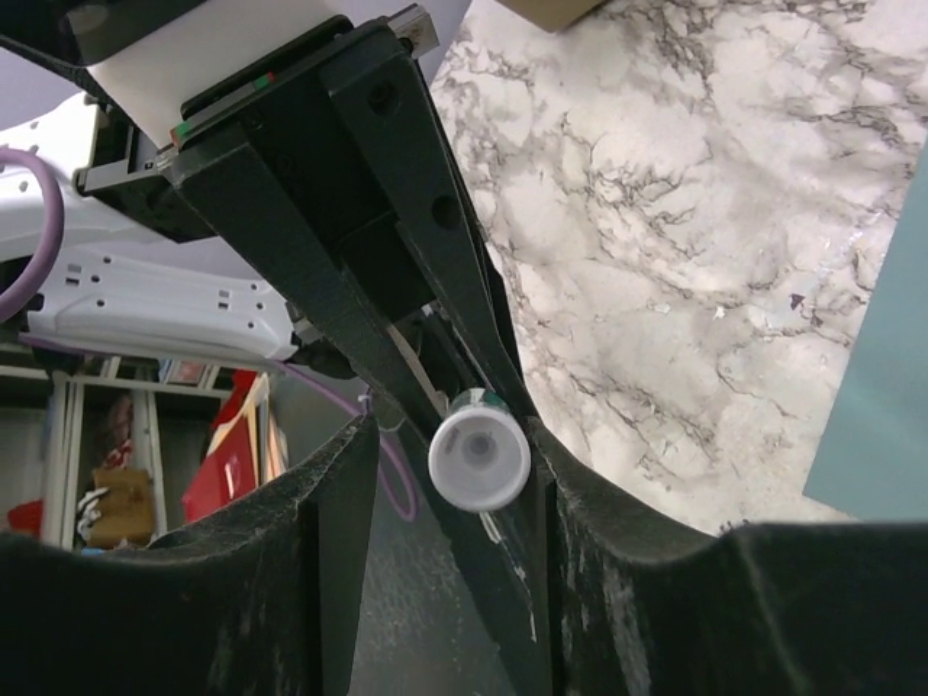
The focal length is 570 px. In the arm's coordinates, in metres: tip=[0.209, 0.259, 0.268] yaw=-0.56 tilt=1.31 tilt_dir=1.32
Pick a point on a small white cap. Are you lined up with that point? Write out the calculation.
Small white cap: at (479, 450)
Going straight down, the gripper lands at: (813, 470)
Gap right in the picture ≈ 0.022 m, after correcting for the viewing angle (in raw pixels, the point is left of the landing spot)
Gap up in the picture ≈ -0.010 m, after correcting for the viewing angle (in raw pixels, the point is above the landing spot)
Picture right, in the arm's axes = (cos(yaw), sin(yaw)) = (cos(-0.56), sin(-0.56)) = (0.847, -0.531)
Picture up, in the arm's axes = (-sin(yaw), cos(yaw)) = (0.531, 0.847)
Move = gap right × picture right + gap up × picture up = 0.022 × (0.847, -0.531) + (-0.010) × (0.531, 0.847) = (0.013, -0.020) m
Goal = tip + move = (0.209, 0.259) + (0.013, -0.020) = (0.222, 0.239) m
Length of the move = √(0.013² + (-0.020)²) = 0.024 m
Lined up (within 0.02 m)? 0.024 ≥ 0.02, so no
